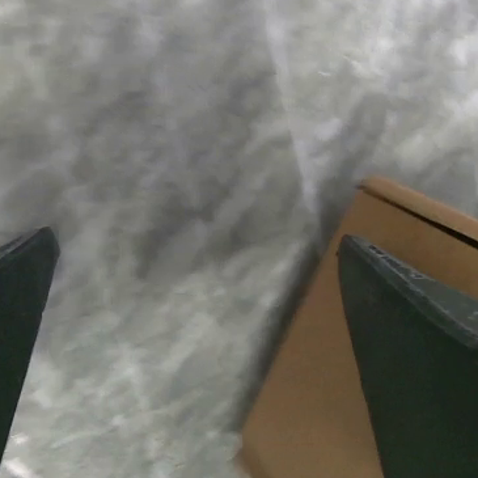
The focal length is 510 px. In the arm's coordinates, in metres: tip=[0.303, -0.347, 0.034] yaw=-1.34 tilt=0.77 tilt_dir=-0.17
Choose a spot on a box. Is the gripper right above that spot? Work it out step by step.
Box: at (308, 435)
Spot straight below the gripper: (176, 226)
Error right in the image ≈ 0.036 m
Error up in the image ≈ -0.065 m
Image right, in the arm's axes = (cos(yaw), sin(yaw)) = (cos(-1.34), sin(-1.34)) = (0.229, -0.973)
Image up, in the arm's axes = (-sin(yaw), cos(yaw)) = (0.973, 0.229)
Move = error right · image right + error up · image up = 0.036 · (0.229, -0.973) + (-0.065) · (0.973, 0.229) = (-0.055, -0.050) m
Target = tip + move = (0.303, -0.347) + (-0.055, -0.050) = (0.248, -0.397) m
Length of the move = √((-0.055)² + (-0.050)²) = 0.074 m
Lined up (within 0.02 m)? 0.074 ≥ 0.02, so no
